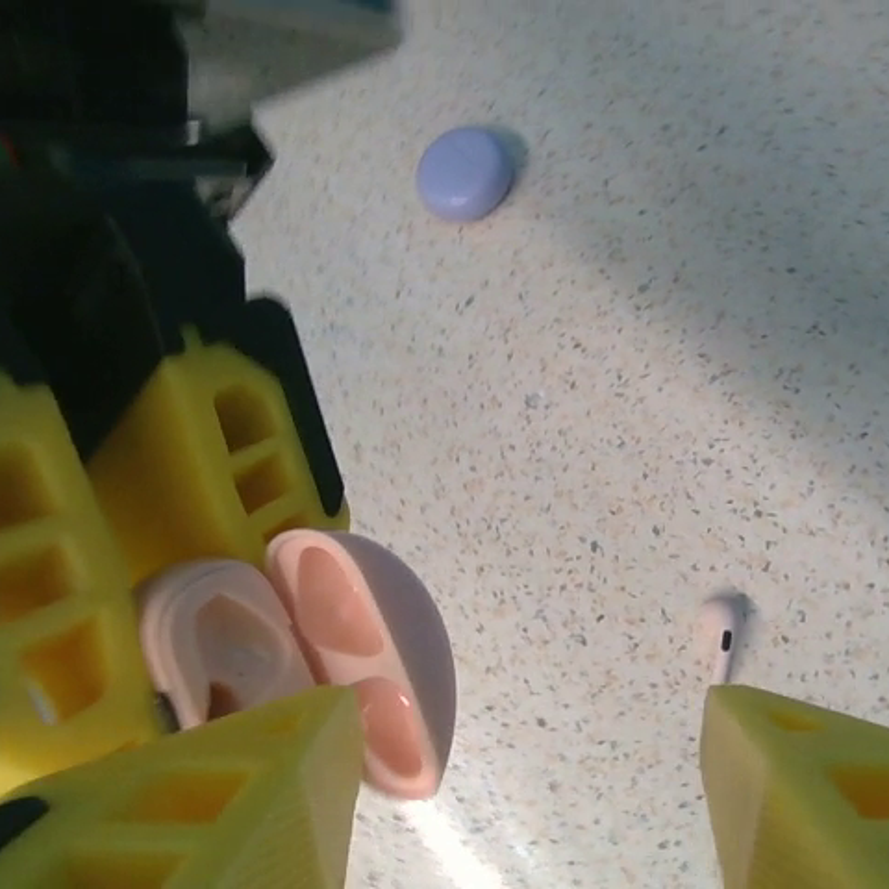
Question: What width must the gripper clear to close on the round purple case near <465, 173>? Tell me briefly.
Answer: 0.051 m wide.

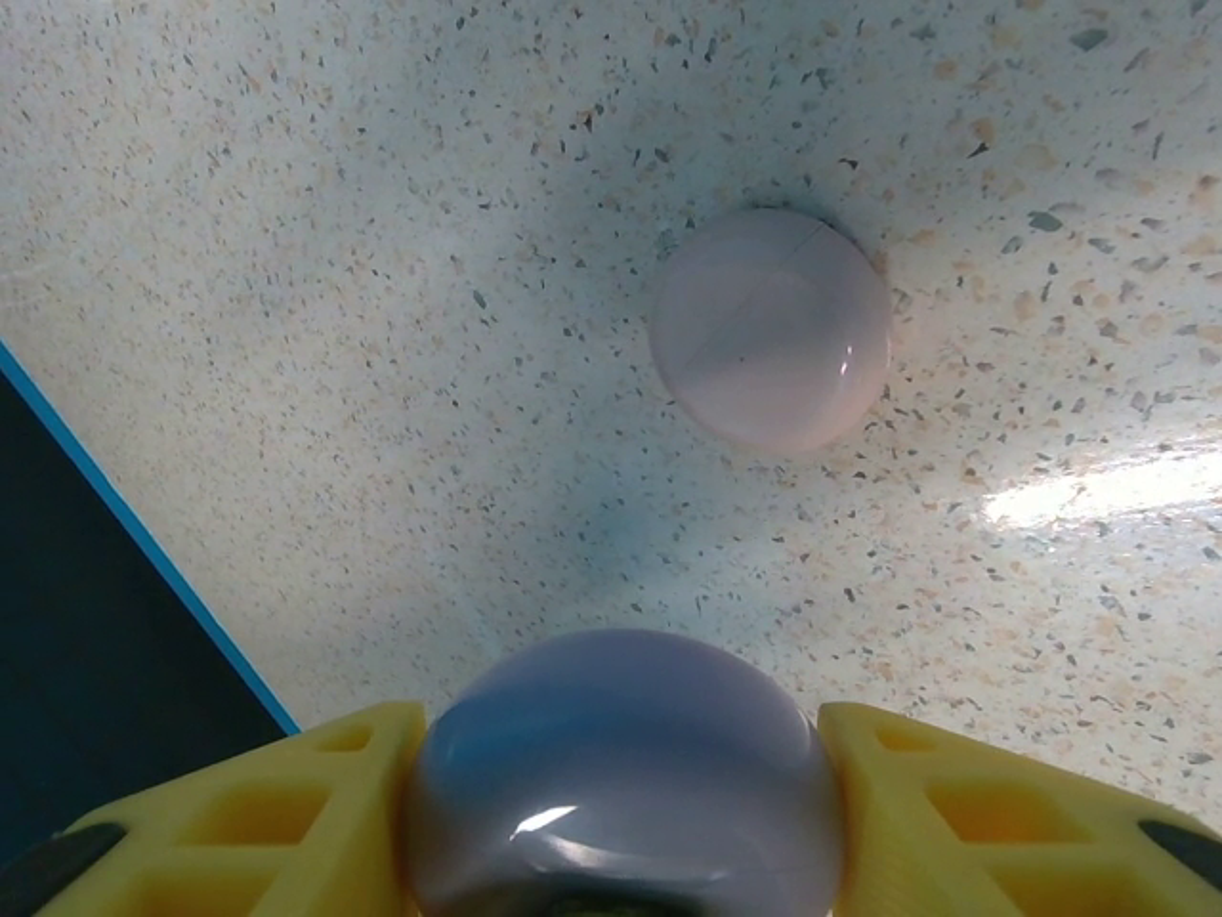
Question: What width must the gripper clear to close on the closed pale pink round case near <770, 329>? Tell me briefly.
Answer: 0.048 m wide.

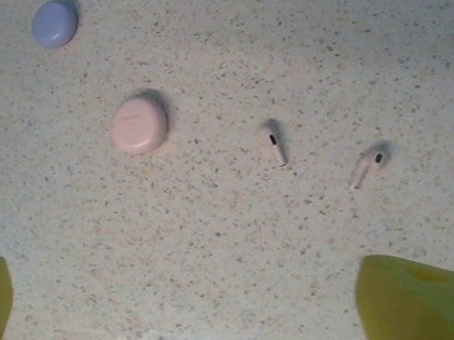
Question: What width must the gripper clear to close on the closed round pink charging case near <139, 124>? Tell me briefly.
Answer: 0.048 m wide.

